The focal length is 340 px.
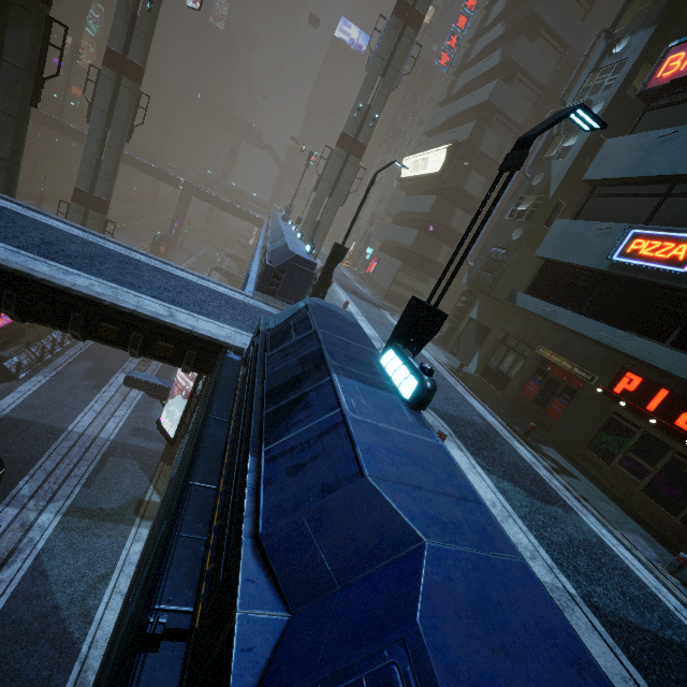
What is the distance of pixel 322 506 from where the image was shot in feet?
8.30

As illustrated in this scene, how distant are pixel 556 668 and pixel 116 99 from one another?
32.0 metres

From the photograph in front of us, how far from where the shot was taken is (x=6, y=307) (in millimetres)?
7859

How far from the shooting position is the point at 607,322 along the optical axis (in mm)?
10336

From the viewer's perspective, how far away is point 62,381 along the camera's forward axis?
21.5 meters

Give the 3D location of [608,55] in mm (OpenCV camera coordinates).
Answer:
(12217, -13307, 15859)

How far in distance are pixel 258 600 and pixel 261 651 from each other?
28 cm

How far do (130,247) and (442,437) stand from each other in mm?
11255

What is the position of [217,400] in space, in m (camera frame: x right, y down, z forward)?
(-2.32, 1.05, 6.30)

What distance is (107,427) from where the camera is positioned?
65.4 feet

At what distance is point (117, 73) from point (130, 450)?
935 inches

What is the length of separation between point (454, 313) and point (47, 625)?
23051 millimetres

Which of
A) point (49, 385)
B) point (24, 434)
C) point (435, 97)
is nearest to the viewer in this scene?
point (24, 434)

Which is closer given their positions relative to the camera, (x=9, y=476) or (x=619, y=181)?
(x=619, y=181)

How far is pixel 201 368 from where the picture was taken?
970 centimetres

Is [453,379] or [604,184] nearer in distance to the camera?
[604,184]

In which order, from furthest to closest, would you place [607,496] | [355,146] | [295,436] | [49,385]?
[355,146] > [49,385] > [607,496] > [295,436]

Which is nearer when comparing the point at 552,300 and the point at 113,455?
the point at 552,300

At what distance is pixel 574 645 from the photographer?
6.54ft

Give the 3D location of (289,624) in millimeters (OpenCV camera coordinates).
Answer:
(-340, 1762, 2156)

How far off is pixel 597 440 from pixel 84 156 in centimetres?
3347

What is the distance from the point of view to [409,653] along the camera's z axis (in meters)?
1.59

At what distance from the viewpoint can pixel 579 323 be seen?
10.8 metres
